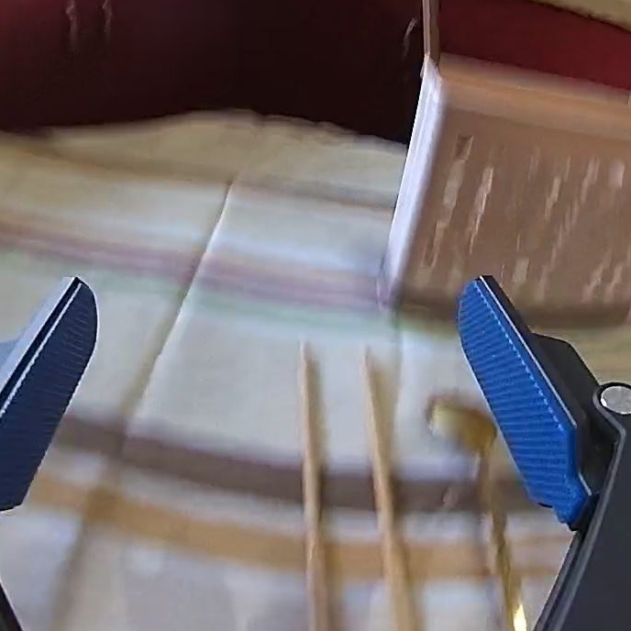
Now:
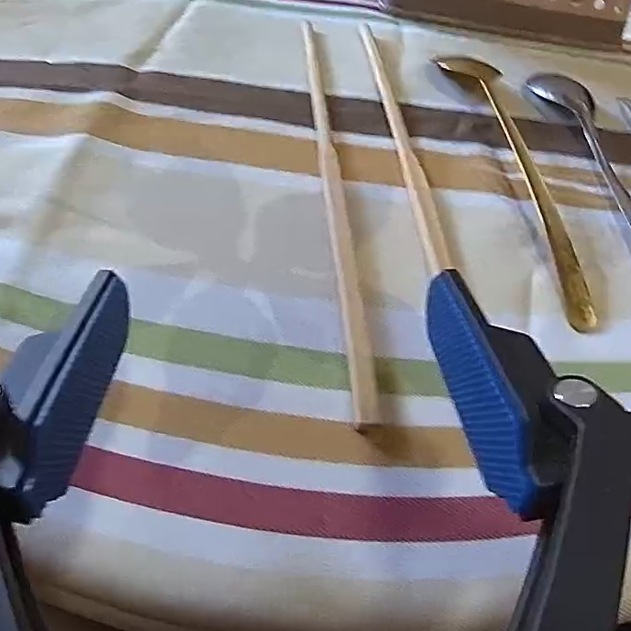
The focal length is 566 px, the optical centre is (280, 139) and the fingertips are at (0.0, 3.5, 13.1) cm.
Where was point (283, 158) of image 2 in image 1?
[273, 552]
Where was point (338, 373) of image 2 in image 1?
out of view
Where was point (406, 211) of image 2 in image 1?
[384, 622]
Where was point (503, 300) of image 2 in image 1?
out of view
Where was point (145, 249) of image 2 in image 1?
out of view
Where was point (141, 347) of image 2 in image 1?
out of view
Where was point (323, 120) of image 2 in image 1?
[313, 507]
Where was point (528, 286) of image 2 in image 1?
out of view
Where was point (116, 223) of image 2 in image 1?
out of view
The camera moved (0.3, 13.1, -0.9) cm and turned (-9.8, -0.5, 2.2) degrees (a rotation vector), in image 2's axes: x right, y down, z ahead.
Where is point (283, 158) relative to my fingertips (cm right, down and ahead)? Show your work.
Same point in image 1: (273, 552)
Lens distortion: too large to triangulate
Estimated depth ≈ 22.1 cm
Right of the camera = (x − centre x) × depth / focal length = (283 − 280) × 22.1 / 566 = 0.1 cm
Down from the camera = (y − centre y) × depth / focal length = (158 − 139) × 22.1 / 566 = 0.7 cm
Offset = (right, down, depth) − fingertips = (0.1, 0.7, 22.1) − (0.0, 3.5, 13.1) = (0.1, -2.8, 9.0) cm
If I closed now, would that point be between the fingertips? no
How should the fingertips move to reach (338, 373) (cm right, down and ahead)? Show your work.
Same point in image 1: out of view, so can't triangulate
Estimated depth ≈ 14.2 cm
Right of the camera ≈ 1.6 cm
Down from the camera ≈ 6.3 cm
Offset = (right, down, depth) − fingertips = (1.6, 6.3, 14.2) − (0.0, 3.5, 13.1) = (1.6, 2.8, 1.1) cm
If I closed now, would that point be between the fingertips? no
